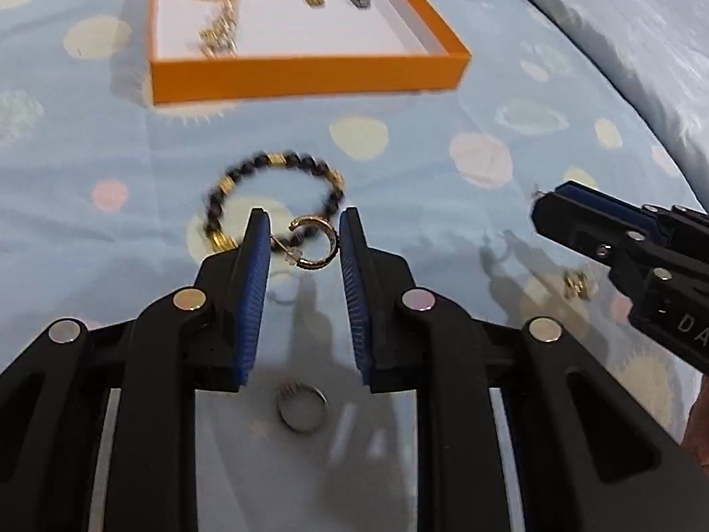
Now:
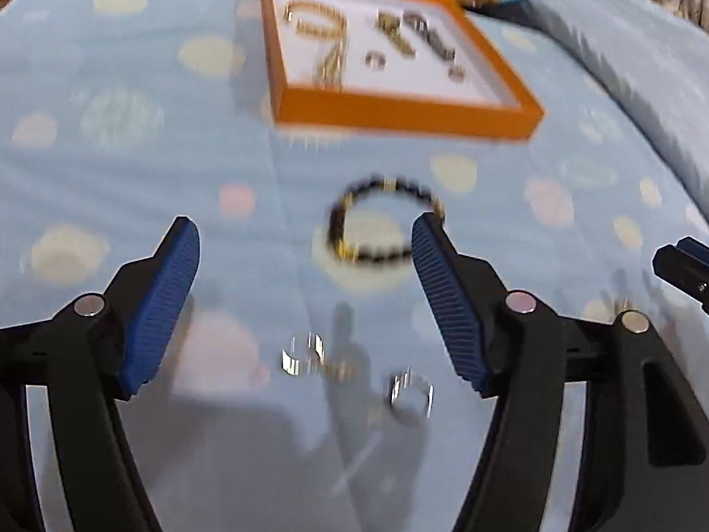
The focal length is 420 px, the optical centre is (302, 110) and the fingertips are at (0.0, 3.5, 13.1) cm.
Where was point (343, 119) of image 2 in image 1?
[230, 89]
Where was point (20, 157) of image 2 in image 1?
out of view
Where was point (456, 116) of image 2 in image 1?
[364, 70]
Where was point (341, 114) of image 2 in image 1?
[227, 83]
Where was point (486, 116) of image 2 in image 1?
[401, 66]
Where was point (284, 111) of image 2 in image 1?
[159, 89]
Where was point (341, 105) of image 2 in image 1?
[226, 73]
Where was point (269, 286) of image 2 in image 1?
[140, 290]
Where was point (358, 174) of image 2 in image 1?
[240, 153]
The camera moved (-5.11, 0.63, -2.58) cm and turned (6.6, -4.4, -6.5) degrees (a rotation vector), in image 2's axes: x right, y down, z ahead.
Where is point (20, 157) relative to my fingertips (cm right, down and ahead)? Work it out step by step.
In image 1: out of view, so can't triangulate
Estimated depth ≈ 19.7 cm
Right of the camera ≈ -15.9 cm
Down from the camera ≈ 2.7 cm
From the fingertips = (right, down, depth) - fingertips = (-15.9, 2.7, 19.7) - (0.0, 3.5, 13.1) = (-15.9, -0.8, 6.6) cm
Between the fingers? no
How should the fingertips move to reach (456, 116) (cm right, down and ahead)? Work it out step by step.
In image 1: (364, 70)
Lens distortion: too large to triangulate
Estimated depth ≈ 27.4 cm
Right of the camera ≈ 10.5 cm
Down from the camera ≈ 0.4 cm
From the fingertips = (right, down, depth) - fingertips = (10.5, 0.4, 27.4) - (0.0, 3.5, 13.1) = (10.5, -3.1, 14.3) cm
Between the fingers? no
